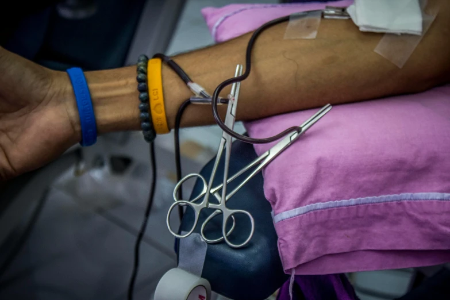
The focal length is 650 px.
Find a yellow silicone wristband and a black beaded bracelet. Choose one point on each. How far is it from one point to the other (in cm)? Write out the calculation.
Yellow silicone wristband: pixel (156, 96), depth ≈ 55.4 cm
Black beaded bracelet: pixel (144, 100), depth ≈ 55.2 cm
Gap in the image plane ≈ 1.1 cm
Depth gap = 55.4 - 55.2 = 0.2 cm
Distance = √(gap in the image plane² + depth gap²) = √(1.1² + 0.2²) = 1.1 cm
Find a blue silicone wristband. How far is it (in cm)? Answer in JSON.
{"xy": [84, 107], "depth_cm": 55.5}
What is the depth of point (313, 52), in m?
0.56
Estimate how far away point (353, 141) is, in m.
0.50
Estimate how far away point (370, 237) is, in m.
0.49
